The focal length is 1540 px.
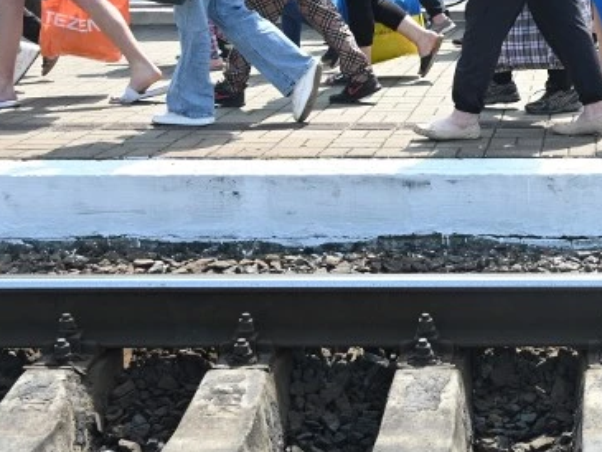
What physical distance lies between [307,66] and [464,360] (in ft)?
10.3

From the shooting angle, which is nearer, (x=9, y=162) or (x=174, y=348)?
(x=174, y=348)

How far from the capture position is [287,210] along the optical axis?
551 centimetres

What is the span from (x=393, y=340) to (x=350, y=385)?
0.19 meters

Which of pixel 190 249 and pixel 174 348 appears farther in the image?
pixel 190 249

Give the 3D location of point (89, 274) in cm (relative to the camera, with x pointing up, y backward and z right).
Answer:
(-15, -509, -68)

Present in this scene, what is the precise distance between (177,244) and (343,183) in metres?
0.63

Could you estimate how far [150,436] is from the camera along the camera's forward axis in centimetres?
405

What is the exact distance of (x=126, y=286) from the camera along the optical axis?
14.5ft

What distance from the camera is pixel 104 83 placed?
955 cm

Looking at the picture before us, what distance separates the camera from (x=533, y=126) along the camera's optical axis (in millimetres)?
6970

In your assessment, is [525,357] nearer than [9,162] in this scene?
Yes

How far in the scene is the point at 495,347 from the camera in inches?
167

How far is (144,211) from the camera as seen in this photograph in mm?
5623

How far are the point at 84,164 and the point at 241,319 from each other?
1794 mm

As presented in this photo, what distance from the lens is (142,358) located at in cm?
441

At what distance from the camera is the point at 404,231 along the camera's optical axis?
17.9ft

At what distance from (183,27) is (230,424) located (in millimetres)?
3628

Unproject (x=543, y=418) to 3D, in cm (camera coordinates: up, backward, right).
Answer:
(-49, -395, 62)

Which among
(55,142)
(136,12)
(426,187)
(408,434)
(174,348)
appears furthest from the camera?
(136,12)

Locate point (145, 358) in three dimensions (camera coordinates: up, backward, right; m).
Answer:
(-0.37, -4.41, -0.43)

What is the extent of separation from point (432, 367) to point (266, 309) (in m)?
0.54

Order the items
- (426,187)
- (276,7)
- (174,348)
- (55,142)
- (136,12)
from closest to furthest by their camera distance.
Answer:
(174,348) < (426,187) < (55,142) < (276,7) < (136,12)
